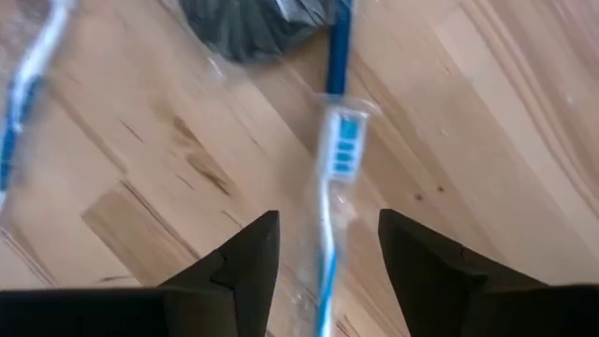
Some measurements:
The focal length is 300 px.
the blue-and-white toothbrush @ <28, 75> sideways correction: Left: 16 cm
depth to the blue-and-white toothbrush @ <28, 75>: 17 cm
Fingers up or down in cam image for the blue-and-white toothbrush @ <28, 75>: Up
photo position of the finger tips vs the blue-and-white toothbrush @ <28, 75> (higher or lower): Lower
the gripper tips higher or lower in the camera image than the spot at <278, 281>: Higher
